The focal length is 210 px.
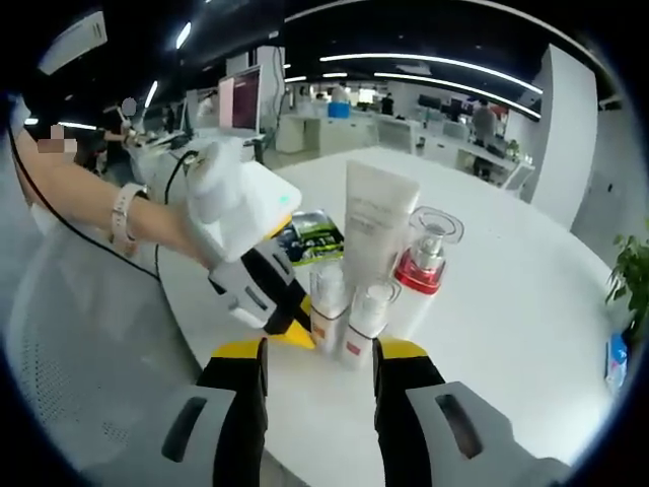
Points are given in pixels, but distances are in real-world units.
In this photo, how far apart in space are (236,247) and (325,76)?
5.40 metres

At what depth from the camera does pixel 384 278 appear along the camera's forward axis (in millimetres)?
154

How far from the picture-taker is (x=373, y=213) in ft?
0.51

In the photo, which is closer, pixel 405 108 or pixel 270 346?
pixel 270 346

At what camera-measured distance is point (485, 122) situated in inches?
93.43

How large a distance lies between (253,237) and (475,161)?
3722 millimetres

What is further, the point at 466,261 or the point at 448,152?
the point at 448,152

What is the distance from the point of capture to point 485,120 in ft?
7.77

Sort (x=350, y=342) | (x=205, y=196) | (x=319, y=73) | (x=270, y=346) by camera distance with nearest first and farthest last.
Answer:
(x=205, y=196) → (x=350, y=342) → (x=270, y=346) → (x=319, y=73)

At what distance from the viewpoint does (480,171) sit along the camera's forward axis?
2581 mm

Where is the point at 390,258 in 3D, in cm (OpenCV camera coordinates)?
(5.4, 1.0, 16.1)

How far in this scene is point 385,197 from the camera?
144 mm

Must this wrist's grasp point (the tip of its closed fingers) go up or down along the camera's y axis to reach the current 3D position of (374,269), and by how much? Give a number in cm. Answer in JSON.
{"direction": "up", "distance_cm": 3.6}

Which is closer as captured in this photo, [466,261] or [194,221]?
[194,221]

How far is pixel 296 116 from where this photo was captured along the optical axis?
3.10m

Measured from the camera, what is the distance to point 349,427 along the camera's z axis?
0.15 meters

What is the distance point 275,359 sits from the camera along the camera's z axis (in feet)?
0.70

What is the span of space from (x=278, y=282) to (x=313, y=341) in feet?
0.23

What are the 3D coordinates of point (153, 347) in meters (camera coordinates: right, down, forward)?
(-0.227, 0.139, 0.200)

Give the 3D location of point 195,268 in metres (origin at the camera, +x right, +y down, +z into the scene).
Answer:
(-0.217, 0.040, 0.324)

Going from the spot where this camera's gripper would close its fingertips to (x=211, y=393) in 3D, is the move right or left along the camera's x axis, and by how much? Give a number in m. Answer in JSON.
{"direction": "left", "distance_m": 0.050}

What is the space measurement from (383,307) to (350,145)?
278.4 centimetres

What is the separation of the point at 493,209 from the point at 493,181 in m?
2.95

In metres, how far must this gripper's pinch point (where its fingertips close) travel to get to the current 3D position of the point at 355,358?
0.08

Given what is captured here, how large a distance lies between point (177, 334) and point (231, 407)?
252 mm

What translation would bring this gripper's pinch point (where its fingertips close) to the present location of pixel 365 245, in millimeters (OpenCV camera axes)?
(24, -55, 42)

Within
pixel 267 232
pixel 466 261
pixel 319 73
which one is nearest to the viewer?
pixel 267 232
